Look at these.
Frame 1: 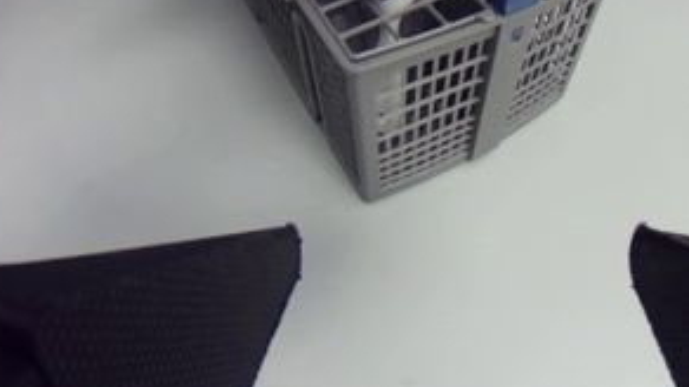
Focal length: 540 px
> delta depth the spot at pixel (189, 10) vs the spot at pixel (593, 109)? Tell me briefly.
Around 7.2 cm, I think.
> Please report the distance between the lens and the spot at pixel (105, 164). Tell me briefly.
Depth: 32.3 cm.
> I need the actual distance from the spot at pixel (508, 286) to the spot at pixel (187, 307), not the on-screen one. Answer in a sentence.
I get 22.3 cm.
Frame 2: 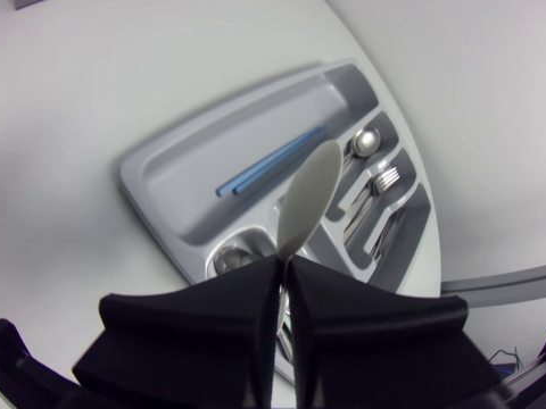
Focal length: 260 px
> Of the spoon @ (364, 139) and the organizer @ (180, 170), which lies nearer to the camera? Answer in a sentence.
It's the organizer.
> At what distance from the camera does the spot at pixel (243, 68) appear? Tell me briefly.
Estimated at 28.0 cm.
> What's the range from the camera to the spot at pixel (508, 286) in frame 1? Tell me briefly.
Depth: 26.6 cm.
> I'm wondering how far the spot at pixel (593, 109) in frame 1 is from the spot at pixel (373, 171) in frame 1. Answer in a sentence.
That's roughly 15.4 cm.
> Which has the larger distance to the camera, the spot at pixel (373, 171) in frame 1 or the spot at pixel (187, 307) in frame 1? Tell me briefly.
The spot at pixel (373, 171) in frame 1.
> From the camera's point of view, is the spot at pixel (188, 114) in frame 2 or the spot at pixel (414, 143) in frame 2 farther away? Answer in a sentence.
My answer is the spot at pixel (414, 143) in frame 2.
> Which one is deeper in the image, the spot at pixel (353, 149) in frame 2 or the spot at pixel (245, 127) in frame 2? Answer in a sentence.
My answer is the spot at pixel (353, 149) in frame 2.
